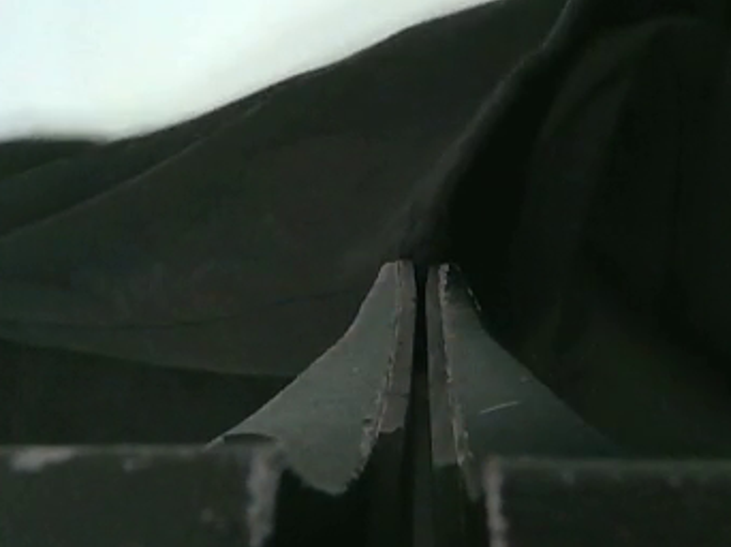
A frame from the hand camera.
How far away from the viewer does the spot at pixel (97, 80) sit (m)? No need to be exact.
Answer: Approximately 0.43m
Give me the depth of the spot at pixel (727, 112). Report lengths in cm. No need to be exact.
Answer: Approximately 19cm
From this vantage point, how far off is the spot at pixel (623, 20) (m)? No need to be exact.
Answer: Approximately 0.21m
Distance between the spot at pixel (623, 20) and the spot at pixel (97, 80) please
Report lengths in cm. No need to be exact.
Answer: Approximately 30cm
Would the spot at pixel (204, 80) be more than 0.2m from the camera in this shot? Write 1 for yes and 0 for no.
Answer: 1
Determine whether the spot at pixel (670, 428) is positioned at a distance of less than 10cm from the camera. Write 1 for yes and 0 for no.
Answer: 0
